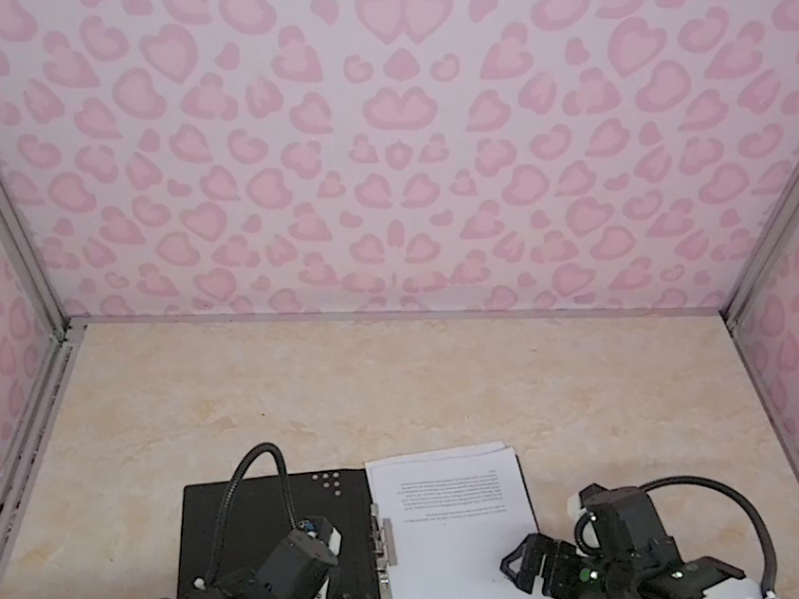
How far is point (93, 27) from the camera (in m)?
0.90
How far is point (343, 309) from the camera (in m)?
1.27
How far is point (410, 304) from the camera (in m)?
1.26
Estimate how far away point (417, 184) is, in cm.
107.3
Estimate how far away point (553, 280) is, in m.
1.22
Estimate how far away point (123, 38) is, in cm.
91.0
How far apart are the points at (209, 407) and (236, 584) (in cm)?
46.5
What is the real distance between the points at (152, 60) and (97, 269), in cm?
38.9
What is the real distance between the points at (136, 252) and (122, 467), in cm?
35.5
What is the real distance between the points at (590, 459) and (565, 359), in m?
0.20
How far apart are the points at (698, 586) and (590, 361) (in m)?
0.61
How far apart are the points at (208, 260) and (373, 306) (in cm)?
29.6
